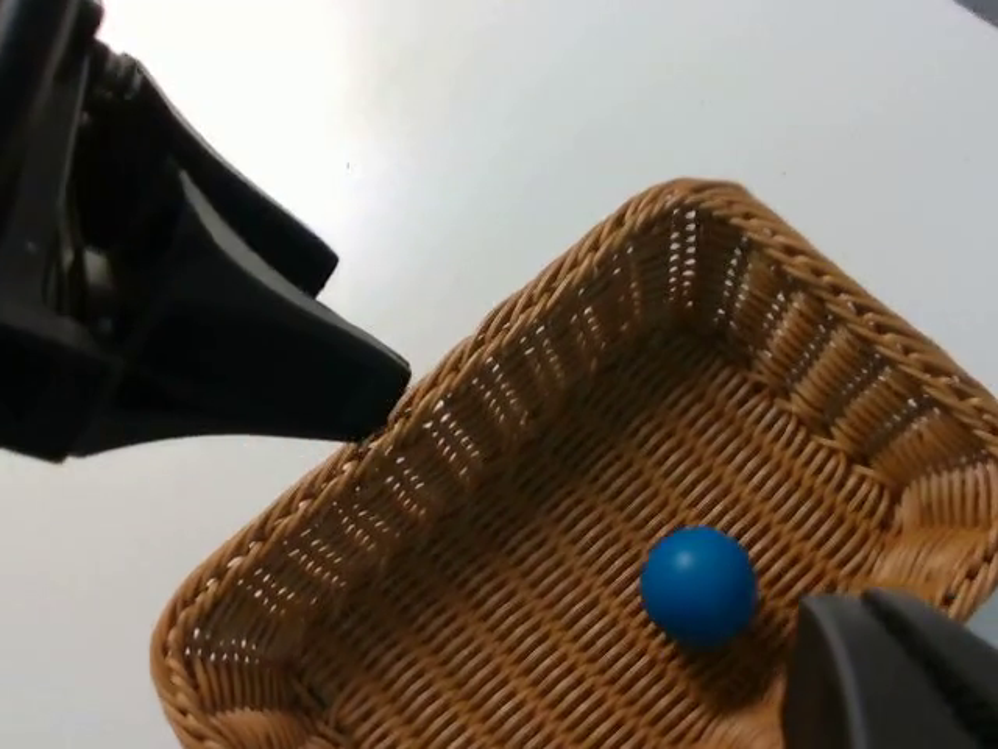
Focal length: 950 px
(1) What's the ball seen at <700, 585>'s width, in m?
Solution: 0.043 meters
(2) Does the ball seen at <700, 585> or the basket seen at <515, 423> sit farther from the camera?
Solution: The basket
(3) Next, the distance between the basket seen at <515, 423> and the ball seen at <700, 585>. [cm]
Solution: 10.8 centimeters
